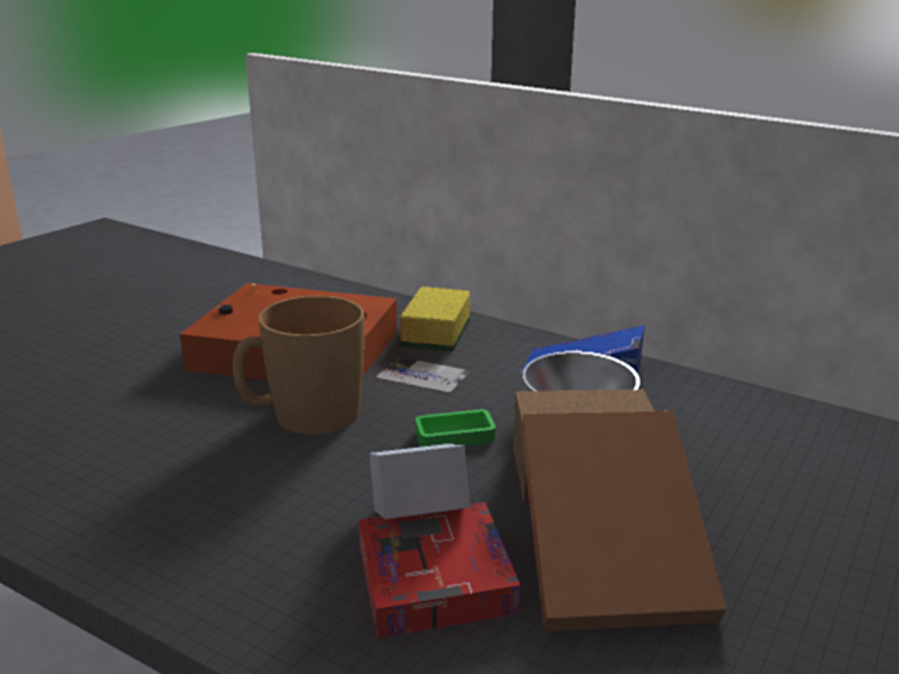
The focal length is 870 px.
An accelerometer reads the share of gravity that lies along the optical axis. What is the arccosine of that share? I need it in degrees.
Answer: 66
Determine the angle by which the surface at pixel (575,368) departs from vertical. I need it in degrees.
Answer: 38
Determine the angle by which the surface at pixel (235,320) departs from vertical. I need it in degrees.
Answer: 89
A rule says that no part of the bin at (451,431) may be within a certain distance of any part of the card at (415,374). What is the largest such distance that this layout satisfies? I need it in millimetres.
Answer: 67
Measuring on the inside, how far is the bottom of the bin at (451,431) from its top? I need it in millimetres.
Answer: 11
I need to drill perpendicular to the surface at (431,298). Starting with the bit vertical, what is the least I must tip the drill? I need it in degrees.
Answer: 0
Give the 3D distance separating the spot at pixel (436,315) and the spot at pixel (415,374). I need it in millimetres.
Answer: 85
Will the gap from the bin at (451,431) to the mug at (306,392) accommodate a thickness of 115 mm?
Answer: no
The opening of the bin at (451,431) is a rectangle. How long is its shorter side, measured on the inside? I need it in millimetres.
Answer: 31
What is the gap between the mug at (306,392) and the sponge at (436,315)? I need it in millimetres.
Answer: 126
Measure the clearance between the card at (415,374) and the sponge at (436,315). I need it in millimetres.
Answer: 28
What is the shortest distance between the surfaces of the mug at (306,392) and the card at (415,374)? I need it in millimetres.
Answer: 52
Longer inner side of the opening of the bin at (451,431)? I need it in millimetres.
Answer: 63
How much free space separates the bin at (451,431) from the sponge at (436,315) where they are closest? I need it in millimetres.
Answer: 162
